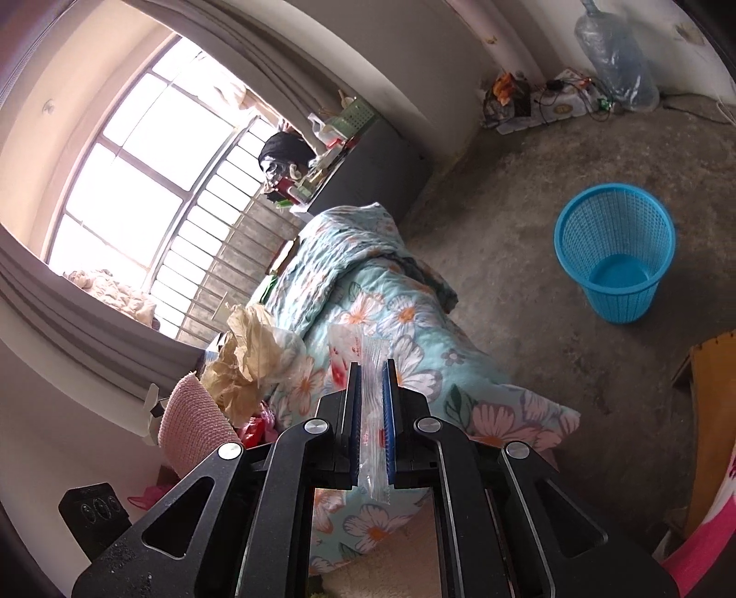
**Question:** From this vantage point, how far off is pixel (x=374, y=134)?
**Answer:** 115.2 centimeters.

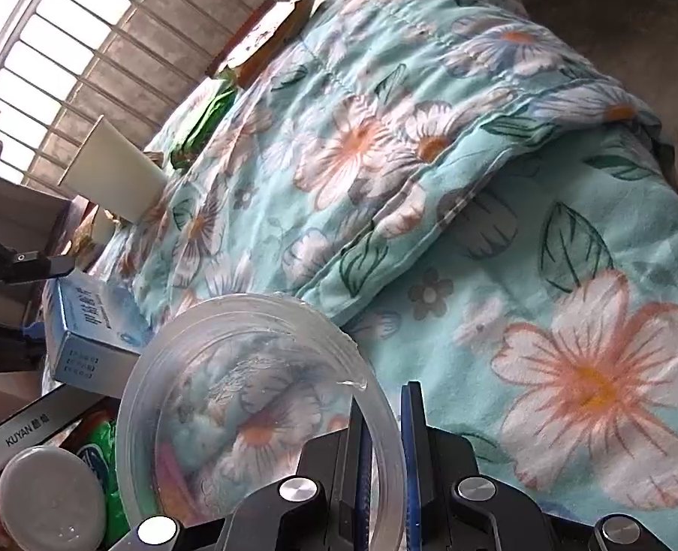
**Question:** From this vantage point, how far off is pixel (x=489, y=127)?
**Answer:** 15.2 centimeters.

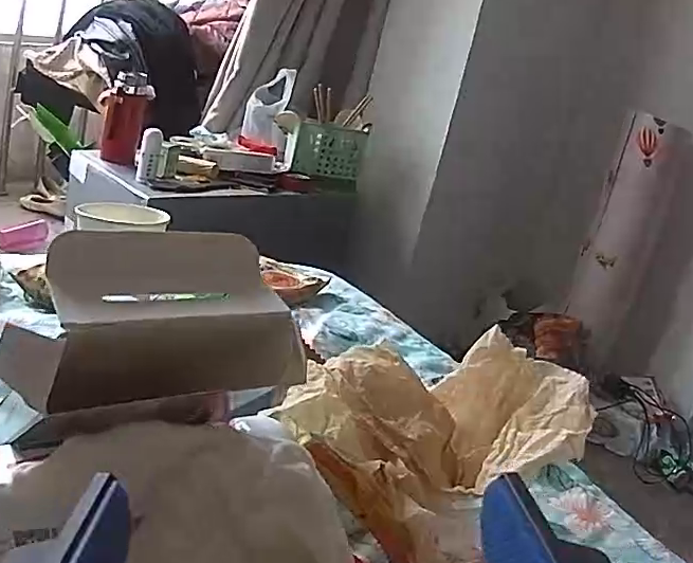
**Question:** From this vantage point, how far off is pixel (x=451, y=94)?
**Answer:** 149.0 centimeters.

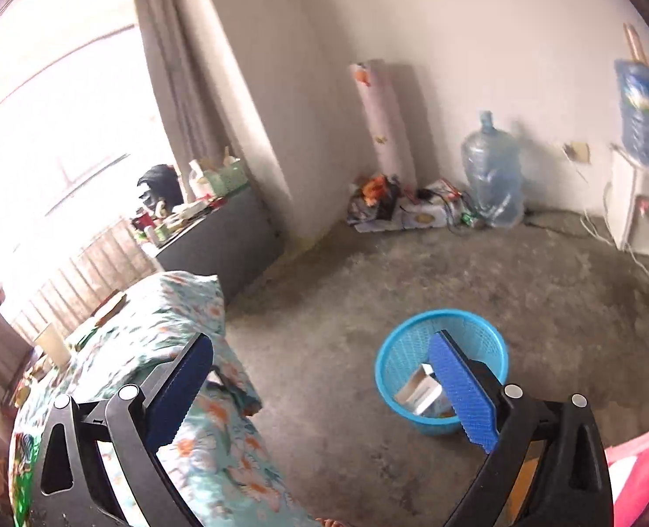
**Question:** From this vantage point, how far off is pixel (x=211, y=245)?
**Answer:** 114.6 centimeters.

